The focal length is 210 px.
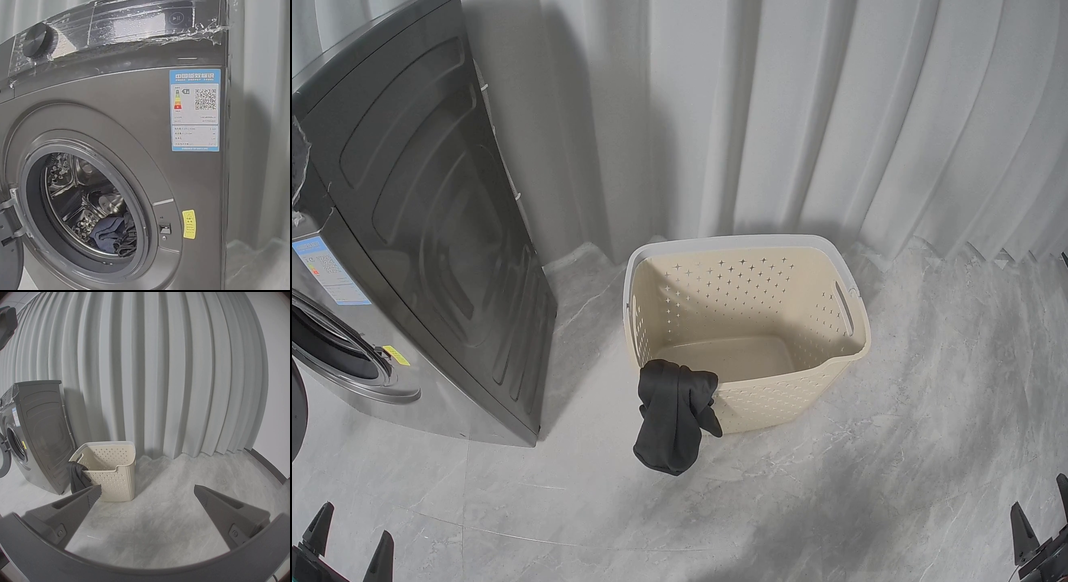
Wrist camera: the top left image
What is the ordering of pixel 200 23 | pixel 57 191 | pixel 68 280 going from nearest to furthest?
pixel 200 23 < pixel 68 280 < pixel 57 191

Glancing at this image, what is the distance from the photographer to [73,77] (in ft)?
1.103

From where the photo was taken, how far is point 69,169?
2.563 feet

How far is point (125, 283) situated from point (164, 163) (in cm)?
30.6

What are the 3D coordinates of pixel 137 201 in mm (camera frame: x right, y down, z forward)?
(-14, 92, 344)

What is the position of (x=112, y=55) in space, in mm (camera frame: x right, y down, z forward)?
(-51, -126, 303)

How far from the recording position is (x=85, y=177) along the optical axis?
77.2 centimetres

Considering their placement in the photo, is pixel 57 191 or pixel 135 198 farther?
pixel 57 191

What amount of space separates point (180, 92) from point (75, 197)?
58.1 cm

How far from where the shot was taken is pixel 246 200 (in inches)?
31.62

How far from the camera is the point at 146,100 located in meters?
0.298

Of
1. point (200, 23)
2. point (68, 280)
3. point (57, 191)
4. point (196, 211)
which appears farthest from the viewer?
point (57, 191)

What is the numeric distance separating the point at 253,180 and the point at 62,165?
727mm

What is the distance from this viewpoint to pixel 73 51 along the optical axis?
1.047ft

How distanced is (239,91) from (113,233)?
0.673 metres

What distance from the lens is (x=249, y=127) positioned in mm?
756

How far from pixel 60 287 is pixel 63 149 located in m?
0.416

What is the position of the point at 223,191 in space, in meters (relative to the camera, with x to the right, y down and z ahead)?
(0.112, 0.066, 0.282)

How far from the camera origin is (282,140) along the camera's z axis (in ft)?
2.299

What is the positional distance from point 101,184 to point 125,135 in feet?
1.491

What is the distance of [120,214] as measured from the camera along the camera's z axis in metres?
0.663

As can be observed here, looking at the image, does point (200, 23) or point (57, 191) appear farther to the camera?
point (57, 191)

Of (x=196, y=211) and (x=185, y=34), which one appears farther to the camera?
(x=196, y=211)
